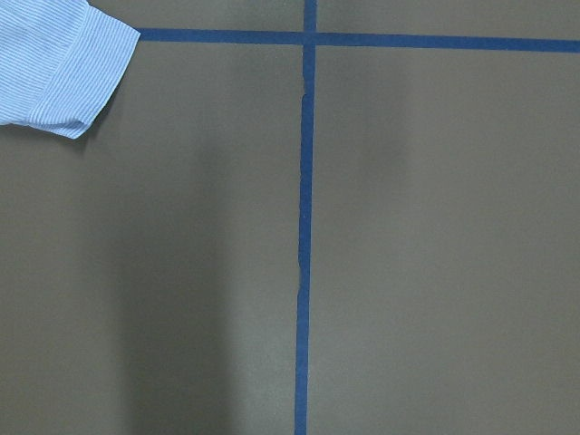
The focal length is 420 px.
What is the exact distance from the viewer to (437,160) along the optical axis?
338mm

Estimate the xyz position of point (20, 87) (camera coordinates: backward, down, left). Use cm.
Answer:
(-32.6, -10.1, 21.2)

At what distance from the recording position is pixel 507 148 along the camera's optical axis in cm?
33.9

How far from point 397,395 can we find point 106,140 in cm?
31.3

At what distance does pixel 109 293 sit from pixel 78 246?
0.145ft

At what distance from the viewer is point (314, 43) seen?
1.091ft

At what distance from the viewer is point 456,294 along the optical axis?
34.2 centimetres

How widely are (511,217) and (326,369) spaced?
0.639 ft

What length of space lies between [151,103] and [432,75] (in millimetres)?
225

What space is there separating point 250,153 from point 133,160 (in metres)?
0.093

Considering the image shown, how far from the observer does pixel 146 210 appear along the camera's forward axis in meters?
0.335

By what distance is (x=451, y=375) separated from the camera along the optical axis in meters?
0.345

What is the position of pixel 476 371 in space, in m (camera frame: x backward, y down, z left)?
(-0.345, 0.128, -0.153)

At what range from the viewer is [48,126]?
1.047ft

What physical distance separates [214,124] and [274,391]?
221 mm

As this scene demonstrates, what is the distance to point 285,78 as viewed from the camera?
13.12 inches

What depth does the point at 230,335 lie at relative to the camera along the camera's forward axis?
0.340 meters

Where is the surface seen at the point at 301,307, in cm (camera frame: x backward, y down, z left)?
(-34.0, 7.4, -0.8)
